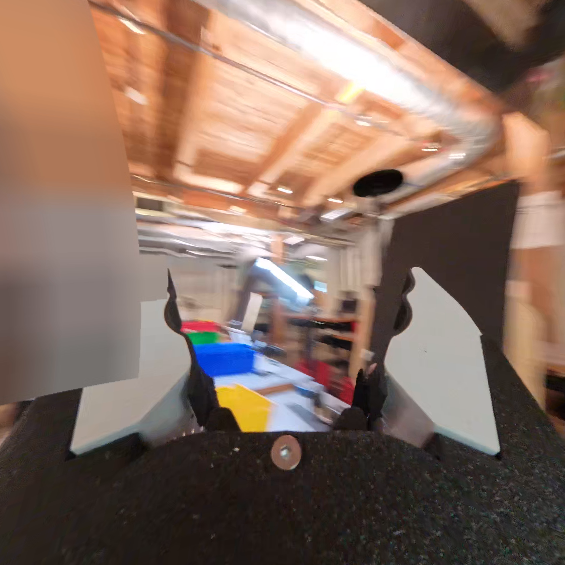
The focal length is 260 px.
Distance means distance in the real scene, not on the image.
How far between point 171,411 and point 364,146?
4546mm

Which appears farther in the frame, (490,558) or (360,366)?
(360,366)

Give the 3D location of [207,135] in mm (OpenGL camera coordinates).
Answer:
(-1074, 2116, -3667)

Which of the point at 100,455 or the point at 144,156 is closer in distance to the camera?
the point at 100,455

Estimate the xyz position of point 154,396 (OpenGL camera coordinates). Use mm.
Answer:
(-32, -28, -65)

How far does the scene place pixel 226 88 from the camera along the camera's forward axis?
2.842 meters

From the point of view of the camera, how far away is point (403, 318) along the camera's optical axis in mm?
91

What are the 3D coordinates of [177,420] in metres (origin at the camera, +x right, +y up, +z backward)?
(-0.028, -0.037, -0.070)

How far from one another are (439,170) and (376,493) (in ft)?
12.827

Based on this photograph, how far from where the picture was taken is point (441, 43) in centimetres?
170.8

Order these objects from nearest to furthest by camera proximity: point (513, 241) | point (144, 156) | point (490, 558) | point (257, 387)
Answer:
point (490, 558)
point (513, 241)
point (257, 387)
point (144, 156)

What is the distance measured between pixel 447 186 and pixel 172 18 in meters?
4.568

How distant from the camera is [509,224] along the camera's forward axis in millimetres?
431

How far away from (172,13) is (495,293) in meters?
3.056

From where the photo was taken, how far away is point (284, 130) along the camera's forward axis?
11.561ft

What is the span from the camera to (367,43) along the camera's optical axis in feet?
5.346

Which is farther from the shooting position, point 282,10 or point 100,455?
point 282,10

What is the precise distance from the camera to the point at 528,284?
6.733ft

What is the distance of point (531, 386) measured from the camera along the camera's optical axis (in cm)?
35.1

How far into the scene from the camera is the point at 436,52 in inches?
68.63

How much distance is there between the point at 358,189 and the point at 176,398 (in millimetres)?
2034

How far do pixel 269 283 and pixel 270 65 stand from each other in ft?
8.495

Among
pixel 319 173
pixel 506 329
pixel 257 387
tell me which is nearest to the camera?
pixel 506 329
